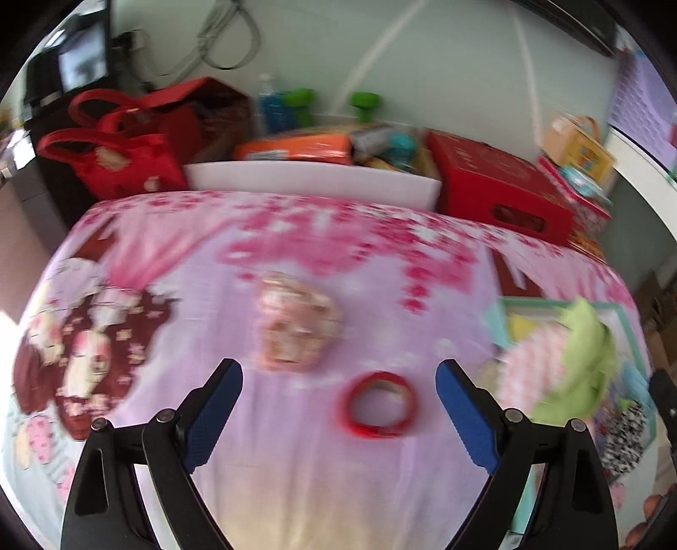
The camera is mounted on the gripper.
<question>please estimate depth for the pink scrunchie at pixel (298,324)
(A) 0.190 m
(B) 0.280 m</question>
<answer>(A) 0.190 m</answer>
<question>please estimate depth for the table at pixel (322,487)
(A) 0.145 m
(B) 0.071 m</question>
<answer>(A) 0.145 m</answer>
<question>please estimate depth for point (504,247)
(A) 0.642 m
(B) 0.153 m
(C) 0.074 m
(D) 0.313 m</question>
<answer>(D) 0.313 m</answer>
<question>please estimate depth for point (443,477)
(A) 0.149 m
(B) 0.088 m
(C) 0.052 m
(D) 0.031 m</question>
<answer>(A) 0.149 m</answer>
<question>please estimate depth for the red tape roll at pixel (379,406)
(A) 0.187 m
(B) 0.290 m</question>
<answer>(A) 0.187 m</answer>
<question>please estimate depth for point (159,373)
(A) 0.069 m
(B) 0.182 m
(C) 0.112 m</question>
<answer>(B) 0.182 m</answer>
